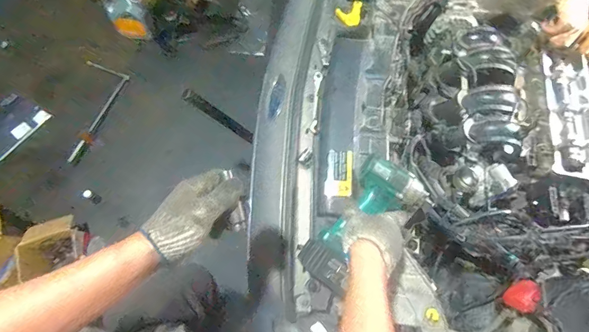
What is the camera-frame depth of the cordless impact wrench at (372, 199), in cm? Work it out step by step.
Opposite edges: (404, 168), (321, 282)
Physical size across the line of sight: about 25.3 cm
Size in the image = sqrt((404 - 321)^2 + (282 - 168)^2) = 141 px
Focal length: about 370 px
Distance from the camera = focal length * physical size / size in the image = 370 * 25.3 / 141 = 66.4 cm
